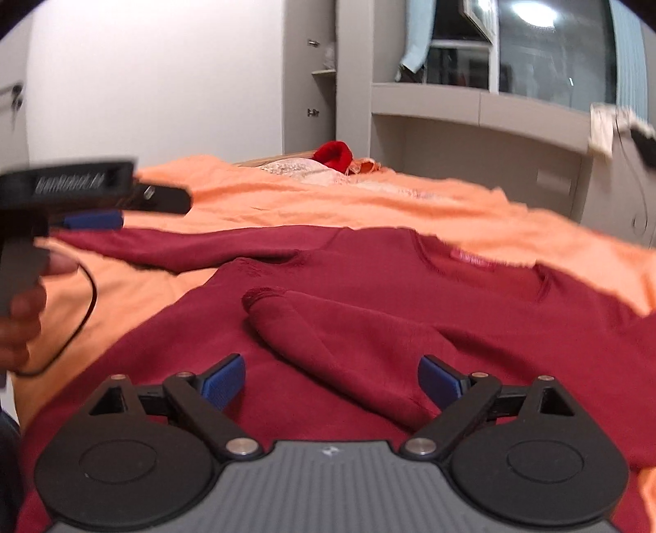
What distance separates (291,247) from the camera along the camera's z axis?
1.070 ft

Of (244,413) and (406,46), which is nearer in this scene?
(244,413)

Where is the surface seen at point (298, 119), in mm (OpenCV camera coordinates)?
(-246, -1180, 1934)

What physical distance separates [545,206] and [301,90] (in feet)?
6.129

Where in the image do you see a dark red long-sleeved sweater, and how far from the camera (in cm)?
[369, 263], 30.3 cm

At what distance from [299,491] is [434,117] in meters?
1.819

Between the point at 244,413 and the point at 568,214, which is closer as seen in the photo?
the point at 244,413

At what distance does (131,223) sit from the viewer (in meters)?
0.416

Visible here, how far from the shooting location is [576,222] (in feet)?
4.187

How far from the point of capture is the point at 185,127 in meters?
1.417

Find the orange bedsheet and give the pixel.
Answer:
(328, 205)

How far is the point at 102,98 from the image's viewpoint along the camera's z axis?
978 mm

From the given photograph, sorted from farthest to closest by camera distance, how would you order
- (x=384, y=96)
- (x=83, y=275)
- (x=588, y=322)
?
(x=384, y=96) > (x=83, y=275) > (x=588, y=322)

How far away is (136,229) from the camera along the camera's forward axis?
0.378 meters

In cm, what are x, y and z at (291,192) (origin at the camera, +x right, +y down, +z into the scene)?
(-7.5, -16.9, 53.5)

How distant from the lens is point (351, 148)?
186.7cm

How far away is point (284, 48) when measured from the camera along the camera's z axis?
1.581 m

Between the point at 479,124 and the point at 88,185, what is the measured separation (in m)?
1.724

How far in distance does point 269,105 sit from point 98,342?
2001mm
